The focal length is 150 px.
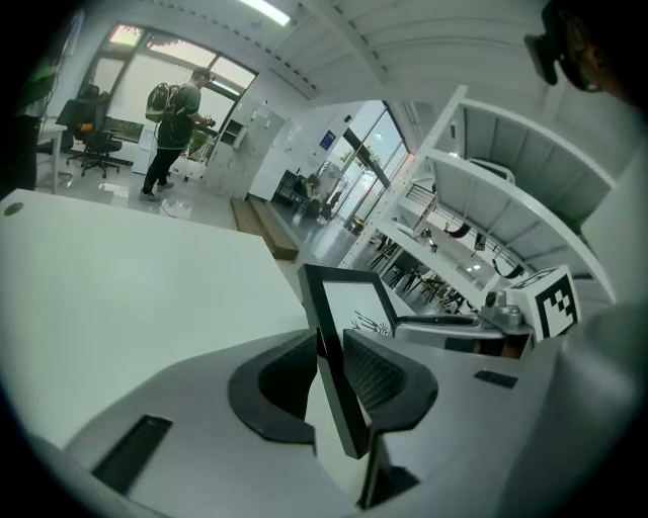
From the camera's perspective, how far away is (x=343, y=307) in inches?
5.57

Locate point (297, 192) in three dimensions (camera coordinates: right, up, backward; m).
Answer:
(-0.684, 1.437, -3.199)

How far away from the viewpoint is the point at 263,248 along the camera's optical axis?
436mm

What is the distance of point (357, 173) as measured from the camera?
4.96 m

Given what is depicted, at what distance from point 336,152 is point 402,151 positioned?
3.61 metres

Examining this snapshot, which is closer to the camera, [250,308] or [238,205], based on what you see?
[250,308]

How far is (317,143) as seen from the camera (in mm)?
3267

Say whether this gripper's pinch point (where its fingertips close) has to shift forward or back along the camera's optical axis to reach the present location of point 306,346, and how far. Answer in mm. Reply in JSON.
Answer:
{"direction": "back", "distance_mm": 22}

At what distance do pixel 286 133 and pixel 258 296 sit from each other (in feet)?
11.39

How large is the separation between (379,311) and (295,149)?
3.96 metres

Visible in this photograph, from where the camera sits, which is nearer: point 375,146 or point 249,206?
point 249,206

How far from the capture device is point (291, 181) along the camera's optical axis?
3367 mm

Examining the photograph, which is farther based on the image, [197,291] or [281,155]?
[281,155]

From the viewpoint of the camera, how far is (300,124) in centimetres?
276.9

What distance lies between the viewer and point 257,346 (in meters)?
0.08

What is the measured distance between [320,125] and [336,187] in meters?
1.78

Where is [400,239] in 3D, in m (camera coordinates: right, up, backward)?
(0.312, 0.080, -0.624)

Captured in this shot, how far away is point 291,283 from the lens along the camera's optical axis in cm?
171.8

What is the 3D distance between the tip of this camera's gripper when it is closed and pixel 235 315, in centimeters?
20.1

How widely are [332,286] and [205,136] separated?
3.90 m

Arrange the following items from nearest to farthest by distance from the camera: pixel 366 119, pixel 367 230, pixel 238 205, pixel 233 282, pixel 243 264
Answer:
pixel 233 282
pixel 243 264
pixel 367 230
pixel 238 205
pixel 366 119

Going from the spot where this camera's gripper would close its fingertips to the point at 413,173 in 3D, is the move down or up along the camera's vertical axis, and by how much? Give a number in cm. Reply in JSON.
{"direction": "up", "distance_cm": 44.7}

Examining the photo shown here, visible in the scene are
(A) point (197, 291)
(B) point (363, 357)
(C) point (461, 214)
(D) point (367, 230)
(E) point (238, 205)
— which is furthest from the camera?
(E) point (238, 205)

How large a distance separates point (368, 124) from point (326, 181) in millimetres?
2427

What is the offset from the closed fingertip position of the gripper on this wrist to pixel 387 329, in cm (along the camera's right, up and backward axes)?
(5.7, -2.6, -4.5)

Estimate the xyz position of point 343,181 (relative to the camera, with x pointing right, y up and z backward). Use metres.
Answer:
(0.500, 2.458, -4.630)

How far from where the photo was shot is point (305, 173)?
3.62 meters
